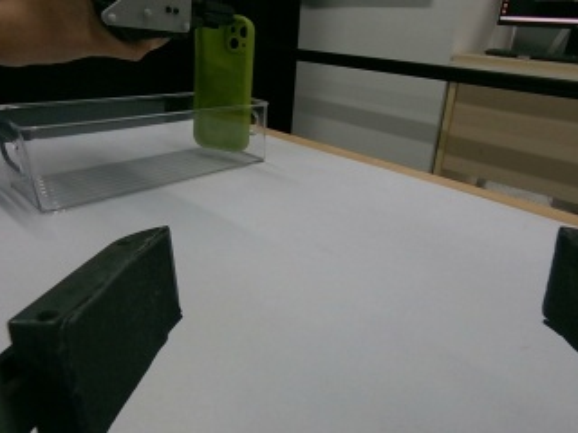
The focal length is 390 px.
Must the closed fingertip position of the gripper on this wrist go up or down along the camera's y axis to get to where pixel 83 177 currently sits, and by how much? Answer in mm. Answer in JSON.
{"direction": "up", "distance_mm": 41}

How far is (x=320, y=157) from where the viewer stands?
1.754 feet

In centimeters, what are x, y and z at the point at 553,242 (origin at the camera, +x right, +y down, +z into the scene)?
(23.6, 2.3, 32.9)

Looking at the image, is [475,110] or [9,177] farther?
[475,110]

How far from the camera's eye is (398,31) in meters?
1.441

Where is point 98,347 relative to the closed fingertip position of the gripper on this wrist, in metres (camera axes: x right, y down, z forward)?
(-0.049, 0.014, -0.047)

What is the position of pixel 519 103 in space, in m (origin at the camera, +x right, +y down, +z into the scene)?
(0.787, -0.386, 1.269)

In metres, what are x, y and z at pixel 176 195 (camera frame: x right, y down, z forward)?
(-0.110, -0.021, 0.399)

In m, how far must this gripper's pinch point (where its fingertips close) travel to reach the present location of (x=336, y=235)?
0.222

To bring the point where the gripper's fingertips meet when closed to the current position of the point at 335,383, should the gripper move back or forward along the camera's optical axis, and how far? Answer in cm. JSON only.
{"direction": "forward", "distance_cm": 8.1}

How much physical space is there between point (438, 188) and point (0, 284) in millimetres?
403

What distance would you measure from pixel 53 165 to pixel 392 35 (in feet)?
4.663

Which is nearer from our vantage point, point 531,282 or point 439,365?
point 439,365

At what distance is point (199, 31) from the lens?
45.8 cm

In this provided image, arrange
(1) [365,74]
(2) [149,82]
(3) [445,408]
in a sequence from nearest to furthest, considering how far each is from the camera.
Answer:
(3) [445,408] → (2) [149,82] → (1) [365,74]

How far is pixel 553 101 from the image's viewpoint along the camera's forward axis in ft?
3.933

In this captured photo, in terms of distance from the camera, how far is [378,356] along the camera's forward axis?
0.208 metres

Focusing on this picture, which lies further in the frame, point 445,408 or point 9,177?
point 9,177

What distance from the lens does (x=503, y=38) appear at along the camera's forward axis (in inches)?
66.45

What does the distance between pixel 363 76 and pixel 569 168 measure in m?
0.845

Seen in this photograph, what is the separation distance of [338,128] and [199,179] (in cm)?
140.1

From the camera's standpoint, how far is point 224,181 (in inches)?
17.44

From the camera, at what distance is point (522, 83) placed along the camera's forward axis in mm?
957

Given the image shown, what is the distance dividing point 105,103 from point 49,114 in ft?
0.179

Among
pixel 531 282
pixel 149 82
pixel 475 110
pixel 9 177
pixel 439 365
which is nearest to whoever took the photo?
pixel 439 365

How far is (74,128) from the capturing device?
33.6cm

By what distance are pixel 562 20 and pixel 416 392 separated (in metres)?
1.797
